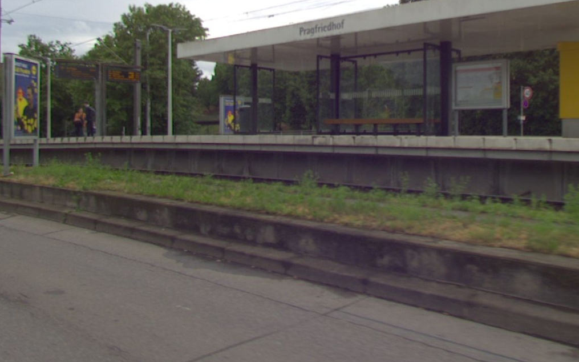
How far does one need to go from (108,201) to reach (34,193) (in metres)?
2.74

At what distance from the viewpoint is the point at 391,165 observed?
12.2 m

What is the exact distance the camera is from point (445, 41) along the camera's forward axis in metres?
13.4

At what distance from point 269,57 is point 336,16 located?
4530mm

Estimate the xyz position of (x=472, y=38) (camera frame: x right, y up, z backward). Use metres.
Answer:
(4.38, 3.29, -13.05)

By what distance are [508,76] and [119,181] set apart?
8.52 meters

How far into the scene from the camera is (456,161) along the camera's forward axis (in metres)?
11.1

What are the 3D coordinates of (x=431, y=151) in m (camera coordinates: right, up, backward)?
(2.75, 0.55, -10.80)

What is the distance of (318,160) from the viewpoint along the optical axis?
539 inches

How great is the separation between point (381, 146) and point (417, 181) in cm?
107

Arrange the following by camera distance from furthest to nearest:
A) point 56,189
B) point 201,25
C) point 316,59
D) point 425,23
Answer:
point 201,25, point 316,59, point 425,23, point 56,189

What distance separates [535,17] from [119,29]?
177 ft

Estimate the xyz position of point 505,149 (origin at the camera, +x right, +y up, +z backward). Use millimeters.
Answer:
(3805, 522, -9753)

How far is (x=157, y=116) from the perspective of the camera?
56.3 meters

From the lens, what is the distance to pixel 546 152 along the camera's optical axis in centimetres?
926

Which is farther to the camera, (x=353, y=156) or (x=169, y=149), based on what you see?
(x=169, y=149)

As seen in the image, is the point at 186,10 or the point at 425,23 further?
the point at 186,10

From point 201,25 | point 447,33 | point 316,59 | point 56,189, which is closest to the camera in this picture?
point 56,189

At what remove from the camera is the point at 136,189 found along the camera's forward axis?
30.5ft

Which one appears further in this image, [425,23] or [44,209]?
[425,23]

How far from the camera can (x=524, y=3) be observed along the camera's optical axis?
31.1 ft

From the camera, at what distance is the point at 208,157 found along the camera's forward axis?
16.7 meters

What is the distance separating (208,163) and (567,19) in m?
10.2
